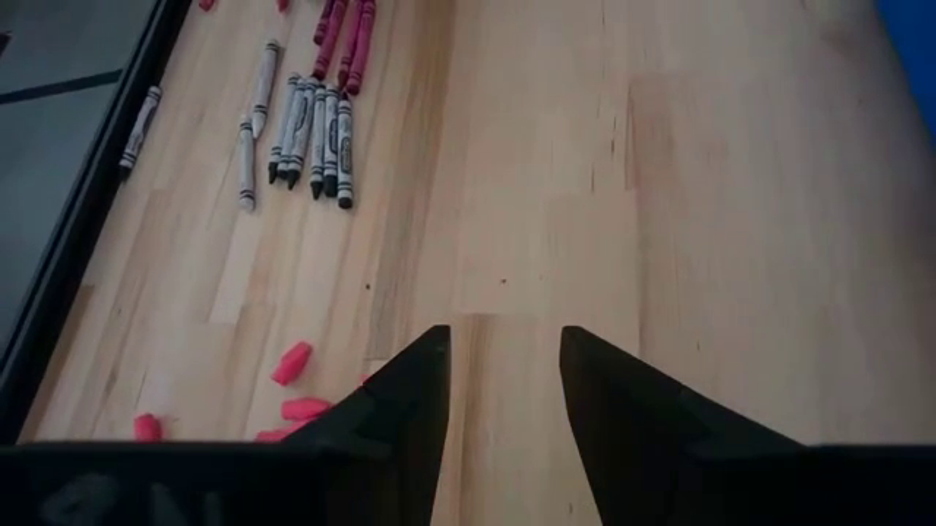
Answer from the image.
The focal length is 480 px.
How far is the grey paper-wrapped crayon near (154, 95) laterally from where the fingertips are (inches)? left 10.9 inches
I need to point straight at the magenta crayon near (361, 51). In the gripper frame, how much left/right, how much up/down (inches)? left 3.5 inches, up 3.4 inches
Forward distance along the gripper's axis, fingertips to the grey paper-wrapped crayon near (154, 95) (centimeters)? 32.2 centimeters
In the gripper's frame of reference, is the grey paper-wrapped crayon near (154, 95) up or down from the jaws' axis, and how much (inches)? up 2.2 inches
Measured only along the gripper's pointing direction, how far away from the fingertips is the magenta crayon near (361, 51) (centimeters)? 26.9 centimeters
